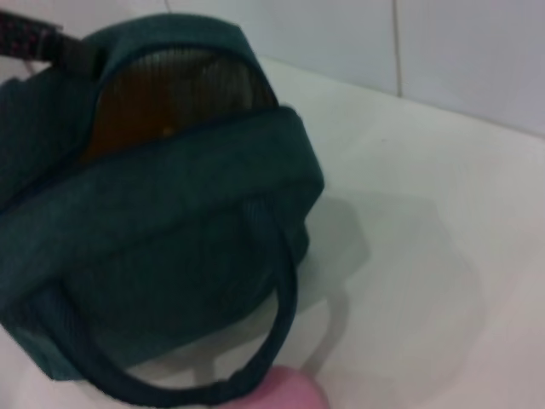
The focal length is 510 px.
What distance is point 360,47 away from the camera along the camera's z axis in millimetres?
539

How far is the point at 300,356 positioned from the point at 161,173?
0.183 meters

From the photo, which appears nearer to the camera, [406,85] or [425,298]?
[425,298]

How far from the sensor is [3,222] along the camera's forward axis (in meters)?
0.278

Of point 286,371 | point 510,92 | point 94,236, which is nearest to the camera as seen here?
point 94,236

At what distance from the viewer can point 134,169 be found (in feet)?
0.908

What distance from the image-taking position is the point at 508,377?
34.2 centimetres

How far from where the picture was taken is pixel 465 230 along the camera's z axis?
16.72 inches

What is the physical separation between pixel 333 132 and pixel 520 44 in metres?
0.193

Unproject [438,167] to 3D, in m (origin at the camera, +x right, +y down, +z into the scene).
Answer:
(0.148, -0.036, 0.475)

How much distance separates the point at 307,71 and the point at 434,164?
21.6 centimetres

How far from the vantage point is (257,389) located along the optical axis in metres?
0.342

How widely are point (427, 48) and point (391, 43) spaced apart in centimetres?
3.8

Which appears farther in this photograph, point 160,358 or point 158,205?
point 160,358

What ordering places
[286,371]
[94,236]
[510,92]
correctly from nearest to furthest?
[94,236] → [286,371] → [510,92]

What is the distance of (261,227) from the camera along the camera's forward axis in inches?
11.58

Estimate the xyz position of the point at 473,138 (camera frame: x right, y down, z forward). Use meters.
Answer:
(0.182, -0.064, 0.486)

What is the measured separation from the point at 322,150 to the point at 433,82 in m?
0.127

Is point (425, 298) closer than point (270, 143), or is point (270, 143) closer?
point (270, 143)

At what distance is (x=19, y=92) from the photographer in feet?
1.082

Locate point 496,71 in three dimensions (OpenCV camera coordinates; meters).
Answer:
(0.192, -0.119, 0.457)

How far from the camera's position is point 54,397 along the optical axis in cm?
39.7

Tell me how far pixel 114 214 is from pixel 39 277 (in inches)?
1.88
